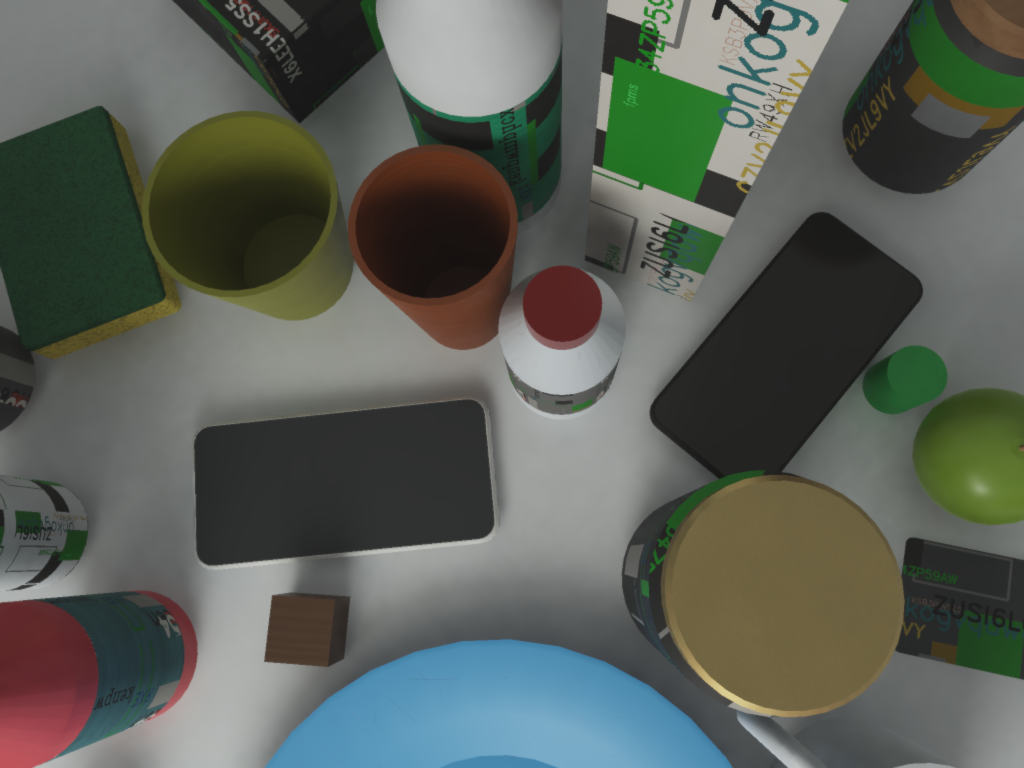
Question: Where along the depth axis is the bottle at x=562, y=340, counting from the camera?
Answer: 0.32 meters

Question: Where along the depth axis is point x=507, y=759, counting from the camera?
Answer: 0.39 meters

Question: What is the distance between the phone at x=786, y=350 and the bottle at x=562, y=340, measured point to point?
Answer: 0.15 meters

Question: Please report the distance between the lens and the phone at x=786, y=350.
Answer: 0.42 meters

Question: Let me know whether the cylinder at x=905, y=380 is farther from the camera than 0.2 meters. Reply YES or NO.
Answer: YES

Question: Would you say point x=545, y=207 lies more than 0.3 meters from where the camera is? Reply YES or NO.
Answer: YES

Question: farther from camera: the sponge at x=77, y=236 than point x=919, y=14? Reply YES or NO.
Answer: YES

